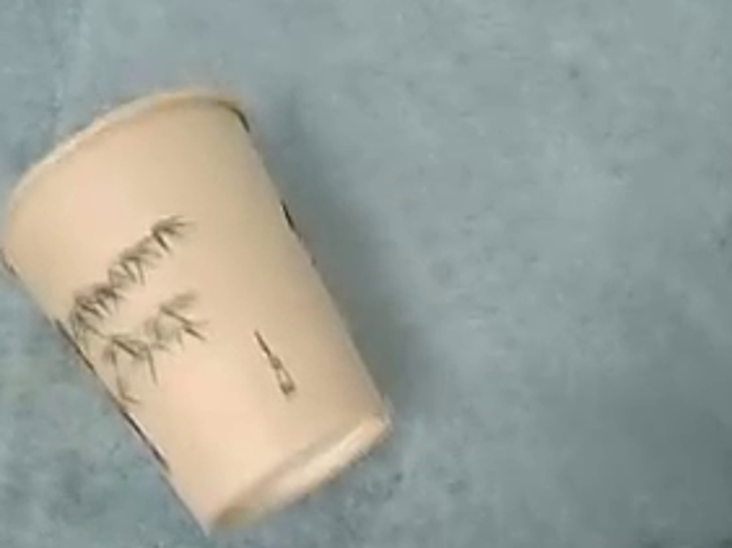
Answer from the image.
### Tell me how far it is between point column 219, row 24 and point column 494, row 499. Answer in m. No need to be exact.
I get 0.17 metres.

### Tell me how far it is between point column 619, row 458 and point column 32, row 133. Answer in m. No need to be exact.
I get 0.20 metres.

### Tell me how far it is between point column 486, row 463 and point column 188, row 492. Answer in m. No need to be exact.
I get 0.08 metres.

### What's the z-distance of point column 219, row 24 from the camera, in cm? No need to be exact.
36 centimetres from the camera.

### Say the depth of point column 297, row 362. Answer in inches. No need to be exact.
Roughly 10 inches.

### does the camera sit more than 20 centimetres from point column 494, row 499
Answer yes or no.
yes

